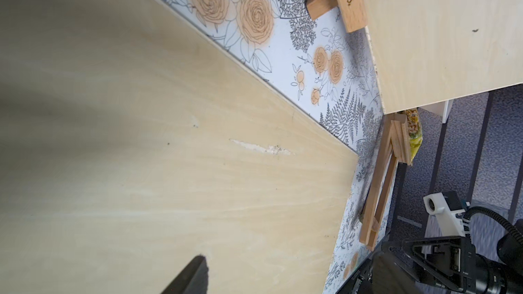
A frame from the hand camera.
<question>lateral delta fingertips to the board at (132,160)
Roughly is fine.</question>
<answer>left by 3 inches</answer>
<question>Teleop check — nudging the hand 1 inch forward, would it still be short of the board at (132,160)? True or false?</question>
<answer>true</answer>
